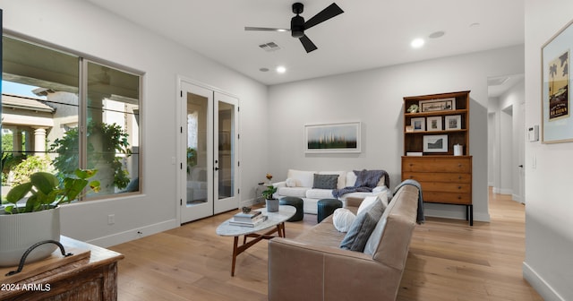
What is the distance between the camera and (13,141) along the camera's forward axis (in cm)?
263

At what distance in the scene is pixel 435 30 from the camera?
12.4ft

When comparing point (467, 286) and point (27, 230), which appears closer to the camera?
point (27, 230)

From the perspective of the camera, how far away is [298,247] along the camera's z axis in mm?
1777

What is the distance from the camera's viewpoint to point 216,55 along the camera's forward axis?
4688mm

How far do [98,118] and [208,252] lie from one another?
86.9 inches

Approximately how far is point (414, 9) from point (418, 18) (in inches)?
10.2

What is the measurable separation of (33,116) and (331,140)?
4745 millimetres

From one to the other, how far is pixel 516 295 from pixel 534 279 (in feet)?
0.82

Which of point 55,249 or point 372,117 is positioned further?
point 372,117

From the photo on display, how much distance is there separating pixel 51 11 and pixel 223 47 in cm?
218

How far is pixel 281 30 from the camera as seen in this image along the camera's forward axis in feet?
9.89

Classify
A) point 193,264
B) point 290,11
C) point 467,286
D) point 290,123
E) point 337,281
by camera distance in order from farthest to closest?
1. point 290,123
2. point 290,11
3. point 193,264
4. point 467,286
5. point 337,281

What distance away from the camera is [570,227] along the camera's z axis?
5.77 ft

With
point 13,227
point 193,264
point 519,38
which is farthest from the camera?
point 519,38

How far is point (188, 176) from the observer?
4422mm

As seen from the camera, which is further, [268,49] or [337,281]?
[268,49]

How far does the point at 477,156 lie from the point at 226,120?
4.67m

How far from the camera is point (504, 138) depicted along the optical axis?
7188mm

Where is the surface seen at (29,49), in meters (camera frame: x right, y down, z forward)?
(-2.72, -1.07, 2.75)

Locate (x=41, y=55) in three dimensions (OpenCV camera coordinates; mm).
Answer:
(-2685, -1036, 2844)

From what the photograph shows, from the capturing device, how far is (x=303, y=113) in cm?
611

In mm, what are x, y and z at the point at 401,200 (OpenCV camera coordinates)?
(904, 390, 2037)
